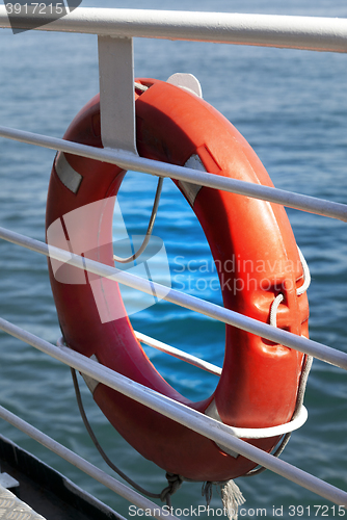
How wide is the metal bracket seen at <116, 93>, for grasping purposes?
=> 0.05 meters
Between the metal bracket seen at <116, 93> and the orange life ring seen at <227, 235>, which object is physically bigger?
=> the orange life ring
In three-dimensional space, how far apart are the metal bracket seen at <116, 93> and the orange life ring seen at <227, 235>?
=> 0.32 meters
